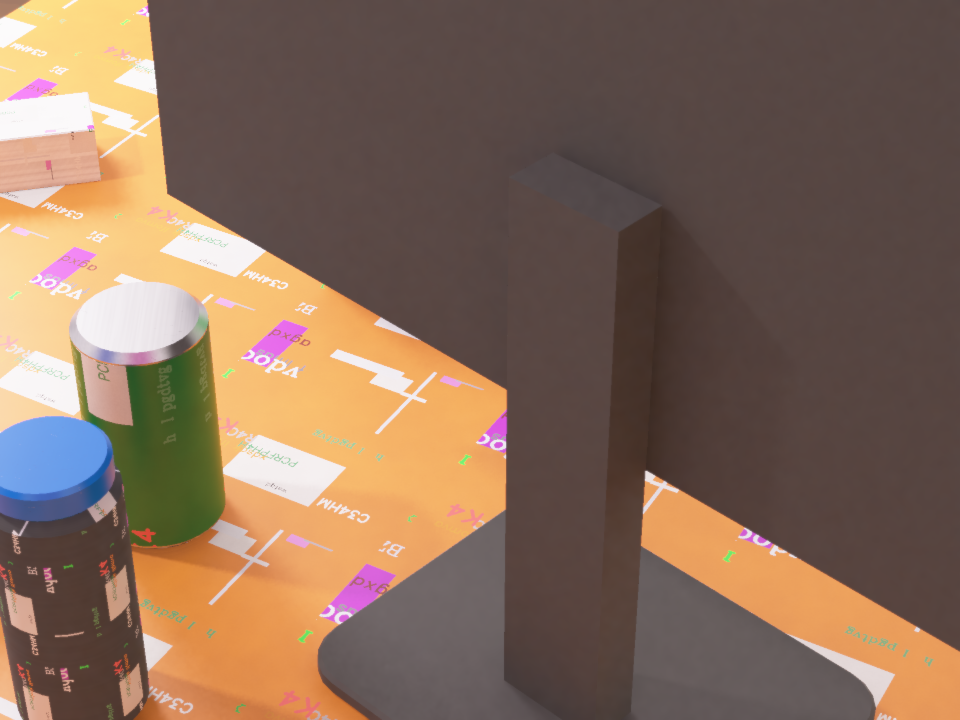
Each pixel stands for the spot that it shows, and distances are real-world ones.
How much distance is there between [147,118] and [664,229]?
67.2cm

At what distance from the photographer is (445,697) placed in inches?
37.46

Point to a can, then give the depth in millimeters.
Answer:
(153, 406), 989 millimeters

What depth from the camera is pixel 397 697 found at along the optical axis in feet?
3.121

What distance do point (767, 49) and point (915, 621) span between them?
0.227 metres

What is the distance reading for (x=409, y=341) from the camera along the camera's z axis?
118.7 cm

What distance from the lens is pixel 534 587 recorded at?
0.909 meters

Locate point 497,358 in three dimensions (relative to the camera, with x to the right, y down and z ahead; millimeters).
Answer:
(8, -1, 900)

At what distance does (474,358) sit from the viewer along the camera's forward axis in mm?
912

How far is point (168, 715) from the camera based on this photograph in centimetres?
95.6

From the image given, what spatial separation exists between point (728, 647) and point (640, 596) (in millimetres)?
52

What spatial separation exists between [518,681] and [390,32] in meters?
0.301

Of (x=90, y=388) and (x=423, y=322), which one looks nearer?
(x=423, y=322)

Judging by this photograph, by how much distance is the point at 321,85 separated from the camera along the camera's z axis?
2.961 ft

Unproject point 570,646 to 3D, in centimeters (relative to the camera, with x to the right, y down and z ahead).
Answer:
(3.9, 12.4, 91.0)

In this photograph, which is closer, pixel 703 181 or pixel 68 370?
pixel 703 181

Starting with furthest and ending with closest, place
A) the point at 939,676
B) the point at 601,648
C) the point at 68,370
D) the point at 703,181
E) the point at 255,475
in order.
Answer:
the point at 68,370
the point at 255,475
the point at 939,676
the point at 601,648
the point at 703,181

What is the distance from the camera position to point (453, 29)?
2.706 feet
